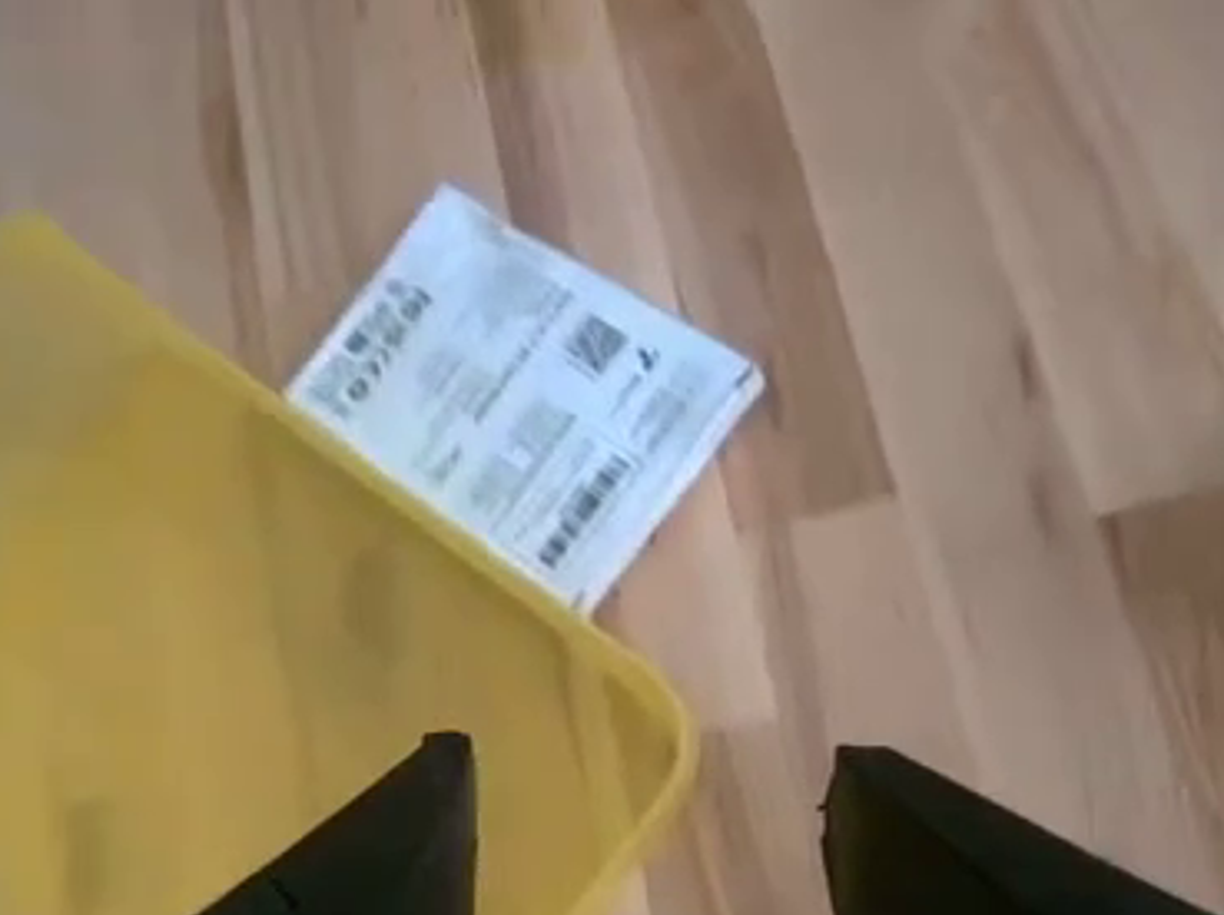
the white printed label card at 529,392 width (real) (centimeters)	8
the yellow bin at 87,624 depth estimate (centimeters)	35
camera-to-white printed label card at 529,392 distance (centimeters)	31
